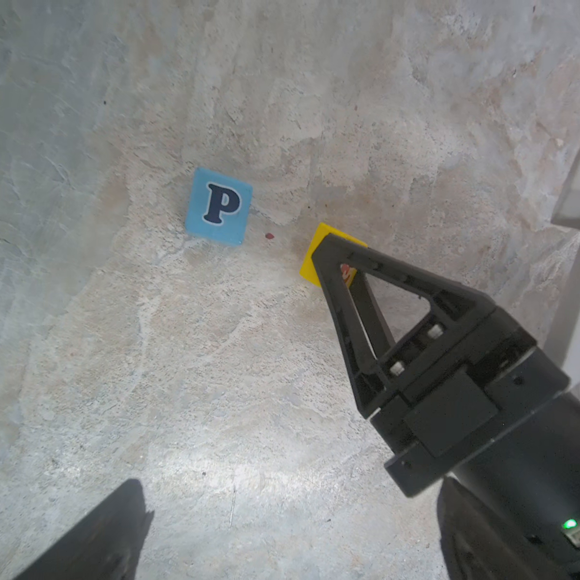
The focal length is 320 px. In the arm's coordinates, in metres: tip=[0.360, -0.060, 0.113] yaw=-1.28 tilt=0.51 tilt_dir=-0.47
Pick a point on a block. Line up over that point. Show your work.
Block: at (221, 196)
Going straight down, the gripper lands at: (231, 379)
Error right in the picture: about -0.007 m
Error up in the picture: about 0.093 m
Picture right, in the arm's axes = (cos(yaw), sin(yaw)) = (cos(-1.28), sin(-1.28)) = (0.287, -0.958)
Picture up, in the arm's axes = (-sin(yaw), cos(yaw)) = (0.958, 0.287)
Move = error right * picture right + error up * picture up = -0.007 * (0.287, -0.958) + 0.093 * (0.958, 0.287) = (0.087, 0.033) m
Target = tip + move = (0.360, -0.060) + (0.087, 0.033) = (0.447, -0.027) m
Distance to move = sqrt(0.087^2 + 0.033^2) = 0.093 m
Lined up already (within 0.02 m)? 0.093 >= 0.02, so no
